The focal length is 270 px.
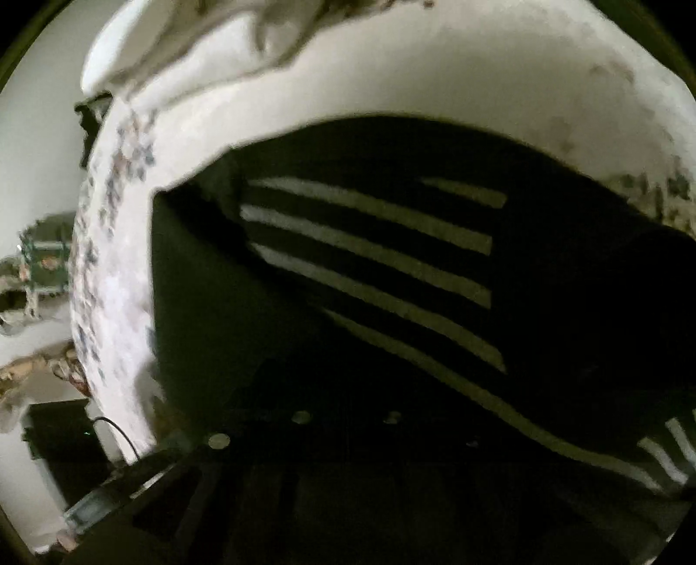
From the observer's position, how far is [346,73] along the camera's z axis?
12.2cm

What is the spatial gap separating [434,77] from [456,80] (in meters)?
0.012

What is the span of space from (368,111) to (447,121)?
4.1 cm

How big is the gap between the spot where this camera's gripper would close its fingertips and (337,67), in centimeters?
17.6

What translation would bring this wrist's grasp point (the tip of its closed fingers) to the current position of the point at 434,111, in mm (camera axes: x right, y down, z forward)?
(43, -126, -23)

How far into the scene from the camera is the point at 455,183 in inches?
3.92

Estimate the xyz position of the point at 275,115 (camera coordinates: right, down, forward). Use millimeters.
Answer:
(-43, -112, 140)

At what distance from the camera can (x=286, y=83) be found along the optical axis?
0.137m

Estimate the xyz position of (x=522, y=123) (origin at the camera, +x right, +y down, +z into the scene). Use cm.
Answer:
(8.5, -8.1, 9.0)

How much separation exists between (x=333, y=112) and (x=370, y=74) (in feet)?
0.112

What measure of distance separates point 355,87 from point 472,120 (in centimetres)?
6.8

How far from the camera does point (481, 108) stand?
96mm

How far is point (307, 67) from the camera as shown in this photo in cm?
13.2

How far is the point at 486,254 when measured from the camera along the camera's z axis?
0.314 ft

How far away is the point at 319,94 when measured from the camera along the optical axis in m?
0.129

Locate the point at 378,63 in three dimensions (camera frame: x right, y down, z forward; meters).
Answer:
(0.020, -0.133, 0.114)

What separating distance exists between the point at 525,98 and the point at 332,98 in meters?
0.106

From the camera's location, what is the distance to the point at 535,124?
8.7cm

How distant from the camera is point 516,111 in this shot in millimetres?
89

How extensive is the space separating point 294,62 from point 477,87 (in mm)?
123
